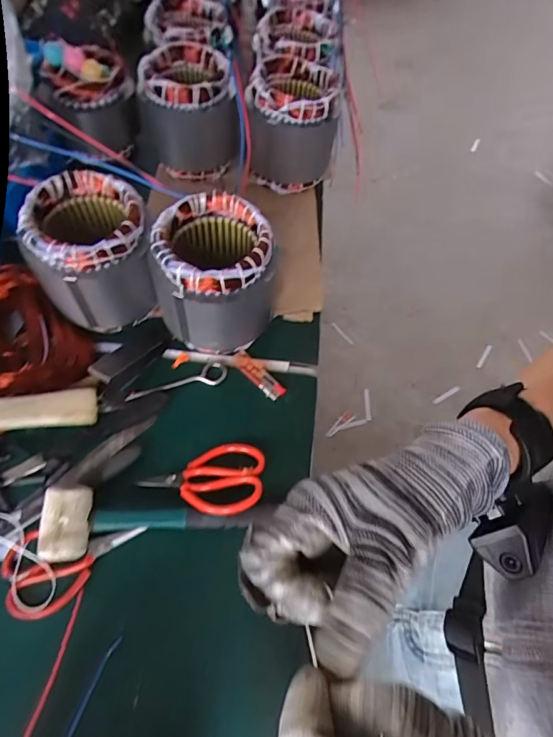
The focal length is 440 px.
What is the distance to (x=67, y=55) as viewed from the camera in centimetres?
68.5

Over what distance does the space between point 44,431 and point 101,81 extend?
543mm

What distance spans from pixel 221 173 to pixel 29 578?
0.670 m

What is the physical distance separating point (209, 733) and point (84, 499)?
266mm

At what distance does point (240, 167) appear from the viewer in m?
0.775

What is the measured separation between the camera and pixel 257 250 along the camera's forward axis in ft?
1.644

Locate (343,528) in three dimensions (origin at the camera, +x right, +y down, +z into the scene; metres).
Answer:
(0.032, 0.076, 0.211)

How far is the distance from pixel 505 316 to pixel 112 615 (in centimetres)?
153.2

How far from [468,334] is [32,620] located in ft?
4.847

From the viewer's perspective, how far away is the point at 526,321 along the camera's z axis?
1554 millimetres

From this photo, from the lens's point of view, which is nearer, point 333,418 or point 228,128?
point 228,128

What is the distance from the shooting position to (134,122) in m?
0.771

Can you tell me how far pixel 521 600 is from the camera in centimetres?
25.0

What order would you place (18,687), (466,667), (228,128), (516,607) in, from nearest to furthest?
(516,607) < (466,667) < (18,687) < (228,128)

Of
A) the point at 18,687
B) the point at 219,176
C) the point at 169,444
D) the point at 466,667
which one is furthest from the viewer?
the point at 219,176

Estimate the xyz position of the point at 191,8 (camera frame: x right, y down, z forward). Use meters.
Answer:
(-0.150, -0.633, 0.779)

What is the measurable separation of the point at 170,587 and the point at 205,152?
662 millimetres

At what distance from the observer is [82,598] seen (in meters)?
0.465

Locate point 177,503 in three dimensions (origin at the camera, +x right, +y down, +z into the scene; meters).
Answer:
(-0.109, 0.150, 0.492)

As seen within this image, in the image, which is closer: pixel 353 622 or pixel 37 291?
pixel 353 622

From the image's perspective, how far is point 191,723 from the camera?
0.443m

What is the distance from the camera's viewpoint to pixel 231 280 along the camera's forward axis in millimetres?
483

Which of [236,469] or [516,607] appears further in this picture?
[236,469]
